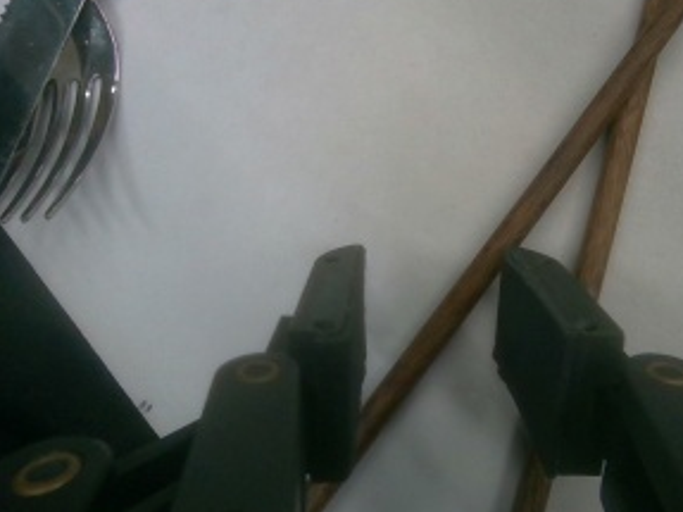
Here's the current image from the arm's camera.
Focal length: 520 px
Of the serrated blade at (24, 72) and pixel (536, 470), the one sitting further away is the serrated blade at (24, 72).
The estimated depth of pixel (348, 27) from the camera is 125 mm.
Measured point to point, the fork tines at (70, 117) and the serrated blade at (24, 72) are 15 mm apart.
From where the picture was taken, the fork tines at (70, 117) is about 133 mm away.
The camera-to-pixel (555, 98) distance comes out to 114 mm.
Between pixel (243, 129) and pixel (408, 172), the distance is 41 mm.
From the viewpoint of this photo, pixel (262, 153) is 126 mm away.
